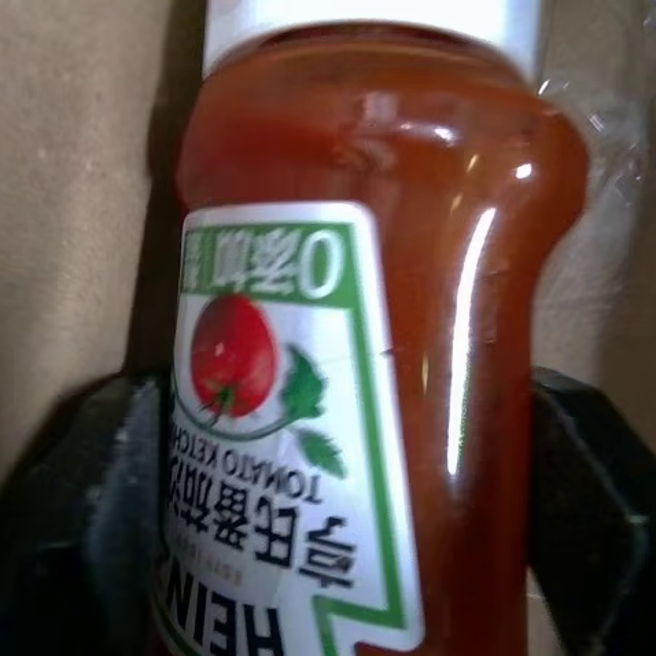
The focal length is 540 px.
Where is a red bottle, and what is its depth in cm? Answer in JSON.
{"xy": [382, 185], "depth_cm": 6.5}
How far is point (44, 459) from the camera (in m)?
0.07
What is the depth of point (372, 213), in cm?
6.5
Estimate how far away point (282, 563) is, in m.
0.07
